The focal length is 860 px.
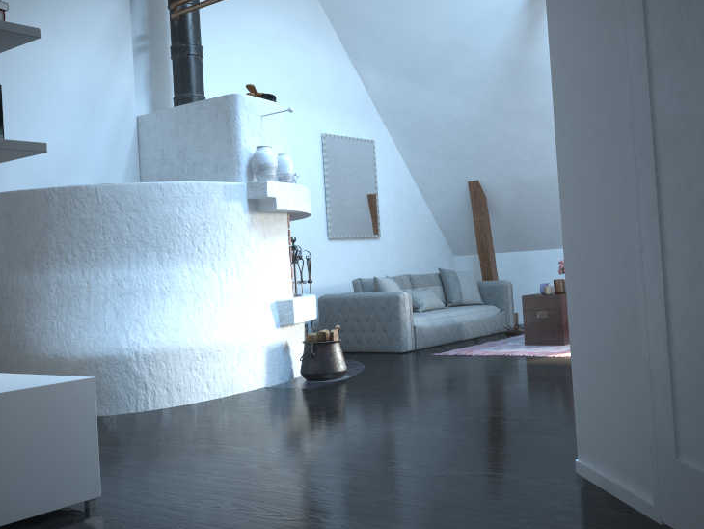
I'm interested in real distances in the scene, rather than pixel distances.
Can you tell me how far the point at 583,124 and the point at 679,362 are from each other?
1013 millimetres

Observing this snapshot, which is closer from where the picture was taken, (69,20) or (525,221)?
(69,20)

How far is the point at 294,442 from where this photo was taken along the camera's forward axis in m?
4.40

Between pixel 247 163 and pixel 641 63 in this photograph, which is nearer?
pixel 641 63

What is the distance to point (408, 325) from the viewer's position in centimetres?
855

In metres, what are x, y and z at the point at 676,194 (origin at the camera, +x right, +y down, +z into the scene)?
(0.94, -0.20, 2.44)

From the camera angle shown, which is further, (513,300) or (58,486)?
(513,300)

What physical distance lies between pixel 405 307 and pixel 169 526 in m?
5.61

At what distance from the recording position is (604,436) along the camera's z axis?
10.2 ft

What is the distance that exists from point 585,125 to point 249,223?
3.99m

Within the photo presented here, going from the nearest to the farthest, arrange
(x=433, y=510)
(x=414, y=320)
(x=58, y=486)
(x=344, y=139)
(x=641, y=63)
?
1. (x=641, y=63)
2. (x=433, y=510)
3. (x=58, y=486)
4. (x=414, y=320)
5. (x=344, y=139)

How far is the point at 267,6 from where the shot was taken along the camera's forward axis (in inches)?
357

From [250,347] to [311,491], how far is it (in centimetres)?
320

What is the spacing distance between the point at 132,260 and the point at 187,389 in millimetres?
1018

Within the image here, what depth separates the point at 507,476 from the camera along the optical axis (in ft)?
11.2

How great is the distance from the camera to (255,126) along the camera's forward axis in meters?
6.88

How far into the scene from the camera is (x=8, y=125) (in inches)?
256

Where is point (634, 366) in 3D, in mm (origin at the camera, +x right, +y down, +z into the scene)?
(937, 338, 2828)

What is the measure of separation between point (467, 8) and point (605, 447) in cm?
676

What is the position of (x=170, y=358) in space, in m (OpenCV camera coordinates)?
(-1.25, 0.65, 5.93)

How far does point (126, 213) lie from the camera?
6207 millimetres

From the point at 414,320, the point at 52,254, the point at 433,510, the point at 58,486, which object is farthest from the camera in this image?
the point at 414,320

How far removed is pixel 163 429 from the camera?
507cm
